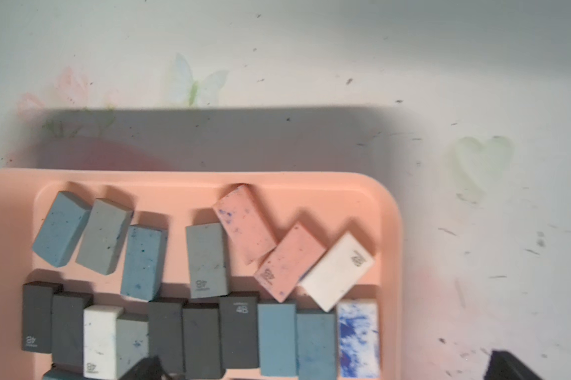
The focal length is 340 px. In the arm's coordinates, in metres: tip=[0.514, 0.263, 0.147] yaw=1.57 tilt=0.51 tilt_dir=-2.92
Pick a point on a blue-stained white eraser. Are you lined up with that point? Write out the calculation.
Blue-stained white eraser: pixel (357, 312)
Going straight down, the gripper lands at: (340, 267)
Error right in the picture: about 0.010 m
Error up in the picture: about -0.026 m
Picture right, in the arm's axes = (cos(yaw), sin(yaw)) = (cos(1.57), sin(1.57)) = (0.001, 1.000)
Picture up, in the arm's axes = (-sin(yaw), cos(yaw)) = (-1.000, 0.001)
Move = error right * picture right + error up * picture up = 0.010 * (0.001, 1.000) + (-0.026) * (-1.000, 0.001) = (0.026, 0.010) m
Target = tip + move = (0.514, 0.263) + (0.026, 0.010) = (0.540, 0.273) m
Length of the move = sqrt(0.026^2 + 0.010^2) = 0.028 m
Lined up (within 0.02 m)? 0.028 >= 0.02, so no
